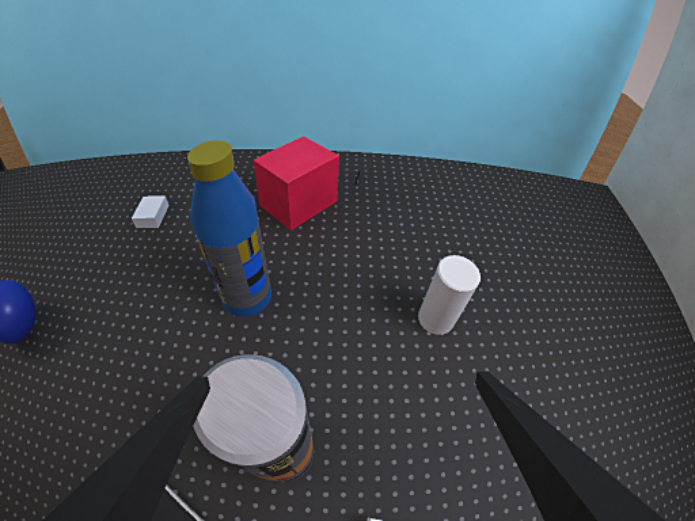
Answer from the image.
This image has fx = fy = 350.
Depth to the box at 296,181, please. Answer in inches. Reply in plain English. From where the picture was taken, the box at 296,181 is about 13.7 inches away.
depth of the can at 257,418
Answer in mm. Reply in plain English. From the viewpoint of this photo, the can at 257,418 is 135 millimeters away.
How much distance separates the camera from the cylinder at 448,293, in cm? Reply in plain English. The range from the camera to the cylinder at 448,293 is 26.8 centimeters.
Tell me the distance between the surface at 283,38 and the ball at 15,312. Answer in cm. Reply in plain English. From the surface at 283,38 to the ball at 15,312 it is 50.6 centimeters.
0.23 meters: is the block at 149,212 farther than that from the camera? yes
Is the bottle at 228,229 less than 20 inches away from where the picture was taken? yes
